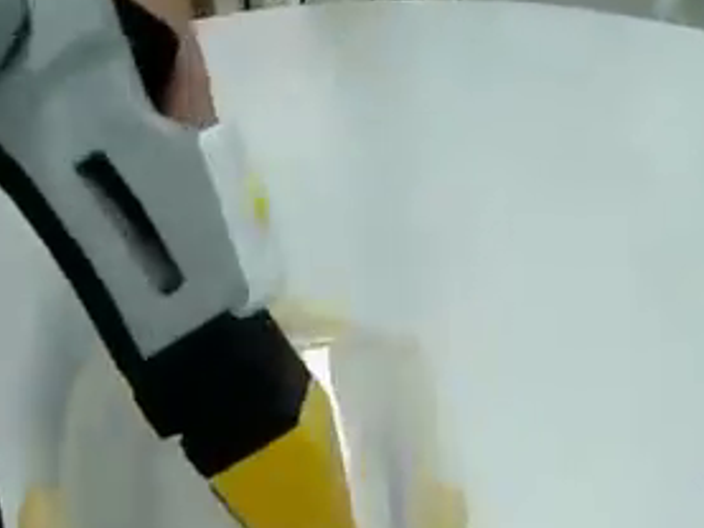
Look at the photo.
Operator: The spot at pixel (425, 120) and the spot at pixel (130, 54): which one is nearer to the camera? Use a full sentence.
Robot: From the camera's viewpoint, the closer of the spot at pixel (425, 120) and the spot at pixel (130, 54) is the spot at pixel (130, 54).
Operator: Quick check: how far is the spot at pixel (130, 54) from the spot at pixel (425, 120) in inches? Use a full sentence.
Robot: In the real scene, the spot at pixel (130, 54) and the spot at pixel (425, 120) are separated by 11.9 inches, point to point.
Operator: Which is further off, the spot at pixel (232, 92) or the spot at pixel (519, 364)? Use a full sentence.
Robot: Measured from the camera, the farther of the spot at pixel (232, 92) and the spot at pixel (519, 364) is the spot at pixel (232, 92).
Operator: Which is closer to where the photo was taken from, the spot at pixel (339, 222) or the spot at pixel (16, 181)? Use a full sentence.
Robot: Depth-wise, of the spot at pixel (339, 222) and the spot at pixel (16, 181), the nearer is the spot at pixel (16, 181).
